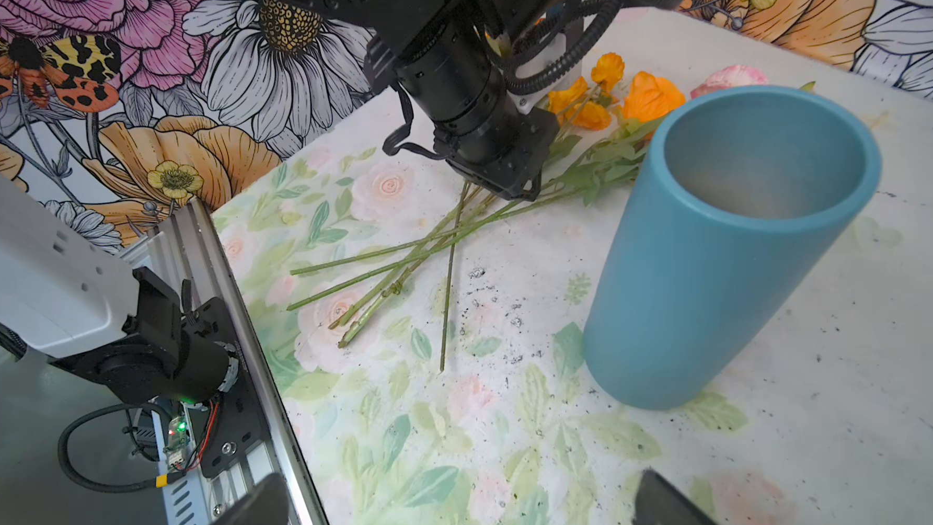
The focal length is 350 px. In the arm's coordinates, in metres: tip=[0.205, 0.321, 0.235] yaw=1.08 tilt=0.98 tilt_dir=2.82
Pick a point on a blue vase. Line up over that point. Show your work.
Blue vase: pixel (761, 169)
Where the gripper would land: (521, 492)
Offset right in the picture ≈ 0.132 m
Offset up in the picture ≈ 0.119 m
Picture right, in the arm's axes = (cos(yaw), sin(yaw)) = (cos(1.08), sin(1.08)) = (0.471, 0.882)
Picture up, in the arm's axes = (-sin(yaw), cos(yaw)) = (-0.882, 0.471)
Move = offset right * picture right + offset up * picture up = 0.132 * (0.471, 0.882) + 0.119 * (-0.882, 0.471) = (-0.043, 0.172) m
Goal = tip + move = (0.205, 0.321) + (-0.043, 0.172) = (0.162, 0.493) m
Length of the move = sqrt((-0.043)^2 + 0.172^2) = 0.177 m
Already lined up (within 0.02 m)? 0.177 >= 0.02, so no
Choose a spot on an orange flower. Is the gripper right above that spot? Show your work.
Orange flower: pixel (653, 99)
Where the gripper would land: (521, 492)
Offset right in the picture ≈ 0.175 m
Offset up in the picture ≈ 0.347 m
Picture right, in the arm's axes = (cos(yaw), sin(yaw)) = (cos(1.08), sin(1.08)) = (0.471, 0.882)
Picture up, in the arm's axes = (-sin(yaw), cos(yaw)) = (-0.882, 0.471)
Move = offset right * picture right + offset up * picture up = 0.175 * (0.471, 0.882) + 0.347 * (-0.882, 0.471) = (-0.224, 0.318) m
Goal = tip + move = (0.205, 0.321) + (-0.224, 0.318) = (-0.019, 0.639) m
Length of the move = sqrt((-0.224)^2 + 0.318^2) = 0.389 m
Lined up (within 0.02 m)? 0.389 >= 0.02, so no
